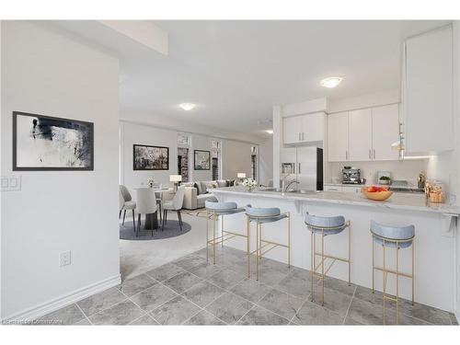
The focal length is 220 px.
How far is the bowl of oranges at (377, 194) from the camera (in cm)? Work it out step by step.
Edge pixels: (361, 191), (392, 193)
Real size: about 32.2 cm
Size in the image = sqrt((392 - 361)^2 + (193 - 191)^2) = 31 px
Depth = focal length * real size / size in the image = 220 * 32.2 / 31 = 228.5 cm
